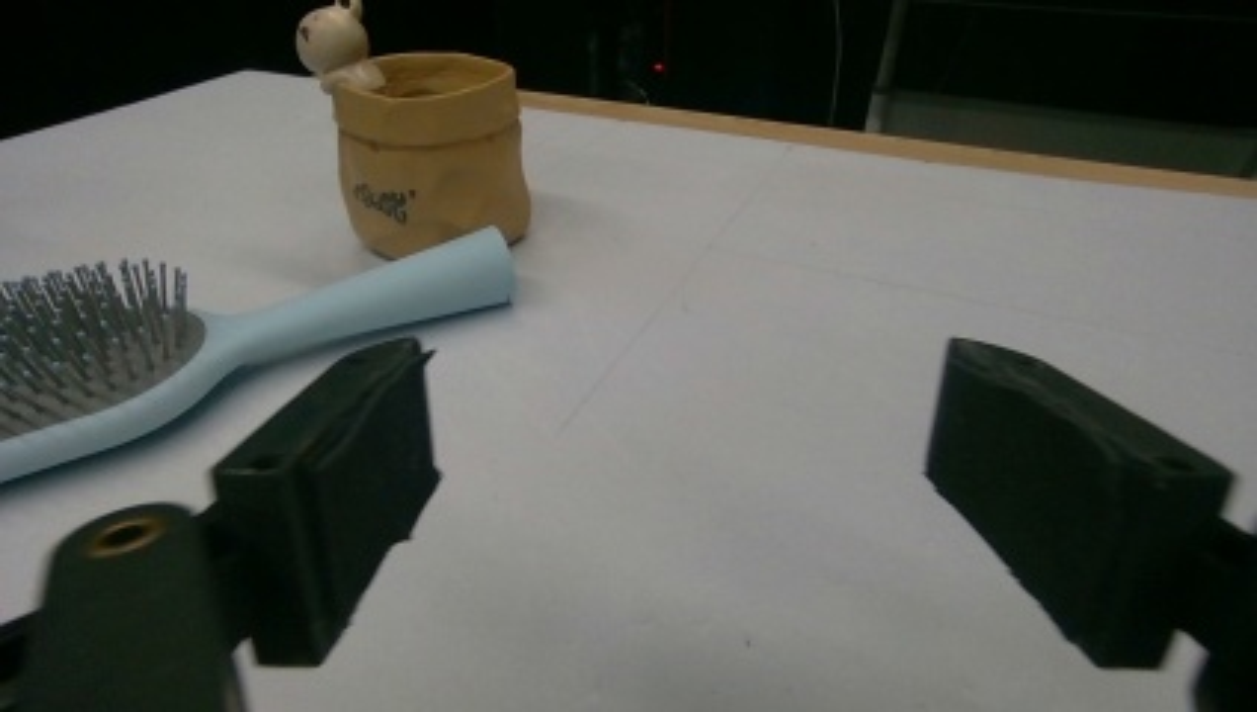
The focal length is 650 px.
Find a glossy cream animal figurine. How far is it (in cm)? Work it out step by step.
Location: (333, 48)
Opposite edges: (300, 61), (366, 41)
Span in pixels = √((366 - 300)² + (61 - 41)²) = 69 px
Real span ≈ 2.6 cm
Depth = focal length × real span / span in pixels = 650 × 2.6 / 69 = 24.5 cm
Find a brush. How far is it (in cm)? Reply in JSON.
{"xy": [117, 357], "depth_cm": 20.2}
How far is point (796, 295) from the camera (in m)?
0.262
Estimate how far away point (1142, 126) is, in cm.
133.2
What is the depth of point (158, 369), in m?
0.203
